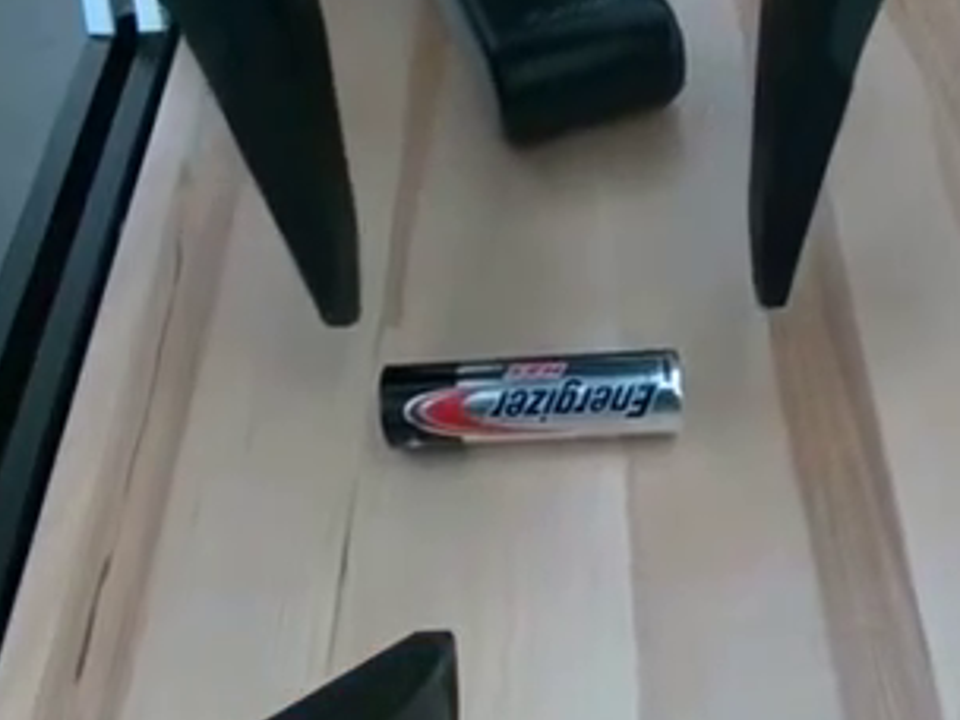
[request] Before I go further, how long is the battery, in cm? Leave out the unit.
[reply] 5.0
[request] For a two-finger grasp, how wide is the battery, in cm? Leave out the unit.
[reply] 1.4
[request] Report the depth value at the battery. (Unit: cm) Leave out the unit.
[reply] 17.1
